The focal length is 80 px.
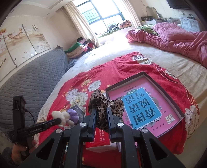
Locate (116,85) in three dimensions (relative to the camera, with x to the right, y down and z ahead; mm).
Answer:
(72, -14, 403)

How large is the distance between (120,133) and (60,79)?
1.376 metres

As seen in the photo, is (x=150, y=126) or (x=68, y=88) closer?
(x=150, y=126)

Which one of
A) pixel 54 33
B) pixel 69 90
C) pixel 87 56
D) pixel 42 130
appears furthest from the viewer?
pixel 54 33

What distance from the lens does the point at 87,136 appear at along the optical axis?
0.064 meters

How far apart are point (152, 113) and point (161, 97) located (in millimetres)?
83

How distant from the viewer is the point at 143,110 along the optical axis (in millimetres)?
256

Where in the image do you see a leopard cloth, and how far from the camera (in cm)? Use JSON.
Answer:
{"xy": [102, 104], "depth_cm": 11.9}

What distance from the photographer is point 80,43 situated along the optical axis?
1786mm

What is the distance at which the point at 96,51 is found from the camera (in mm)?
1409

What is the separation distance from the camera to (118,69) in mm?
544

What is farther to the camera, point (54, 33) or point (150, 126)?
point (54, 33)

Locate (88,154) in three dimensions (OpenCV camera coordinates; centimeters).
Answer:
(-4.8, 24.2, 21.4)

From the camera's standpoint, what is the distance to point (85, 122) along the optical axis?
0.265ft

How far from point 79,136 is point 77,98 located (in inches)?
19.90

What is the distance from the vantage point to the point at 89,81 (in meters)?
0.621

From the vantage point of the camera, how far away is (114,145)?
0.174 meters

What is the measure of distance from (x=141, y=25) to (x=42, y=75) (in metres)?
3.247
